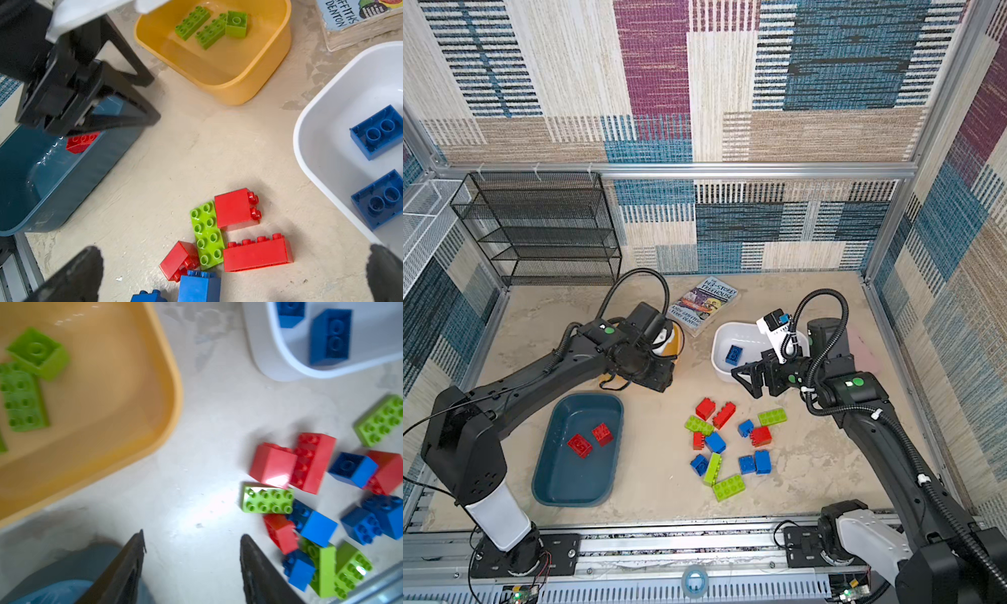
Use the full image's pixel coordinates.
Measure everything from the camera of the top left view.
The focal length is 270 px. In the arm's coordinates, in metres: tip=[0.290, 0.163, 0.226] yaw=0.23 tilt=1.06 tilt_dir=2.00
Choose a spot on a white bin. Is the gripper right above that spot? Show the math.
White bin: pixel (313, 107)
Going straight down, the gripper lands at: (309, 287)
Offset right in the picture ≈ 0.032 m
Offset up in the picture ≈ 0.145 m
Picture right, in the arm's axes = (cos(yaw), sin(yaw)) = (cos(0.23), sin(0.23)) = (0.974, 0.228)
Picture up, in the arm's axes = (-sin(yaw), cos(yaw)) = (-0.228, 0.974)
Move = offset right × picture right + offset up × picture up = 0.032 × (0.974, 0.228) + 0.145 × (-0.228, 0.974) = (-0.002, 0.149) m
New position = tip + move = (0.290, 0.163) + (-0.002, 0.149) = (0.288, 0.312) m
Distance to move = √((-0.002)² + 0.149²) = 0.149 m
Lined up (within 0.02 m)? 0.149 ≥ 0.02, so no
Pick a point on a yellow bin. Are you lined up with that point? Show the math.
Yellow bin: pixel (285, 9)
Going straight down, the gripper lands at: (309, 287)
Offset right in the picture ≈ 0.016 m, ignoring height (the point only appears left of the landing spot because of the viewpoint)
Offset up in the picture ≈ 0.297 m
Picture right, in the arm's axes = (cos(yaw), sin(yaw)) = (cos(0.23), sin(0.23)) = (0.974, 0.228)
Picture up, in the arm's axes = (-sin(yaw), cos(yaw)) = (-0.228, 0.974)
Move = offset right × picture right + offset up × picture up = 0.016 × (0.974, 0.228) + 0.297 × (-0.228, 0.974) = (-0.052, 0.293) m
New position = tip + move = (0.290, 0.163) + (-0.052, 0.293) = (0.238, 0.456) m
Distance to move = √((-0.052)² + 0.293²) = 0.298 m
Lined up (within 0.02 m)? 0.298 ≥ 0.02, so no
